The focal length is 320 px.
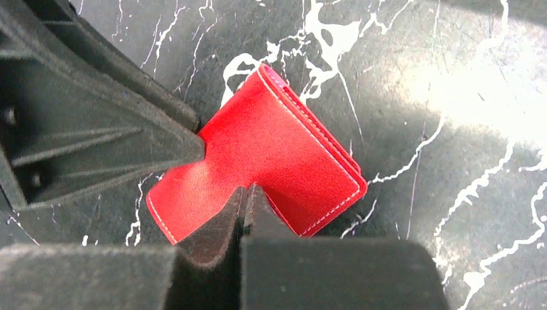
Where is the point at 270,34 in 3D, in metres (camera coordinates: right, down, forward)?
(-0.002, -0.062, 0.163)

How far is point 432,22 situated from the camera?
13.5cm

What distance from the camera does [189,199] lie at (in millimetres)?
171

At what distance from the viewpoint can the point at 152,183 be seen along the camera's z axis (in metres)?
0.201

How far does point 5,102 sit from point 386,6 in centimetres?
15.7

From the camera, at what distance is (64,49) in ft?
0.357

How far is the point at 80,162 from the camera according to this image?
0.135 metres

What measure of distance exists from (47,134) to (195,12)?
4.09 inches

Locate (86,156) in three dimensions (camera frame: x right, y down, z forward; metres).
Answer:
(-0.082, 0.000, 0.135)

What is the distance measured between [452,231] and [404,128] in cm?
4.9

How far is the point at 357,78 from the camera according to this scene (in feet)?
0.487

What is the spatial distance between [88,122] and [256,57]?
87 millimetres

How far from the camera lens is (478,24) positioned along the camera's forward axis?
5.08 inches

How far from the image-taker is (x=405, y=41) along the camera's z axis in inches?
5.49

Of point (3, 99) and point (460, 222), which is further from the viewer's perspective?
point (460, 222)

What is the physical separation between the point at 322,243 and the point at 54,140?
0.423 ft

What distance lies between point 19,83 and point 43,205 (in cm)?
5.0

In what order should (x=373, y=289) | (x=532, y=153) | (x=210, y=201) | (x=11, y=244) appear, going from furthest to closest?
(x=11, y=244)
(x=210, y=201)
(x=532, y=153)
(x=373, y=289)

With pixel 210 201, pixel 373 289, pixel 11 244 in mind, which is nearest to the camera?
pixel 373 289

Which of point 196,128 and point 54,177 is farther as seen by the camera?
point 196,128

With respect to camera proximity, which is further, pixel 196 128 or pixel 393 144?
pixel 196 128

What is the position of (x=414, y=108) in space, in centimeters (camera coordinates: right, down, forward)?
(6.2, -2.1, 14.0)

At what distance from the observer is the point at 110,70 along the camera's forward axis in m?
0.149
